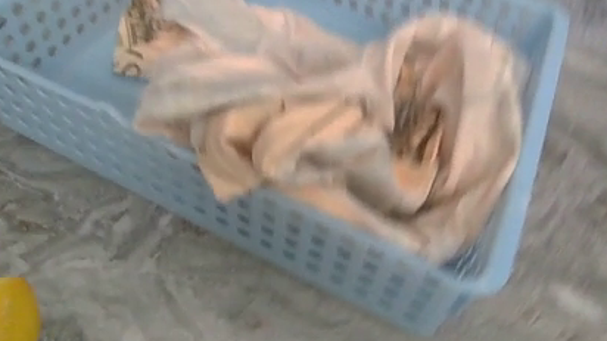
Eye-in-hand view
Q1. Should the robot move its gripper left or right to line up with the blue basket at pixel x=34, y=40?
A1. Left.

Q2. Is the cloth at pixel x=305, y=118 within the 30cm mark from the gripper's fingertips when measured in a straight line?
A2. Yes.

Q3. For the cloth at pixel x=305, y=118 to reach the blue basket at pixel x=34, y=40, which depth direction relative to the camera is needed: farther or closer?
A3. Farther.

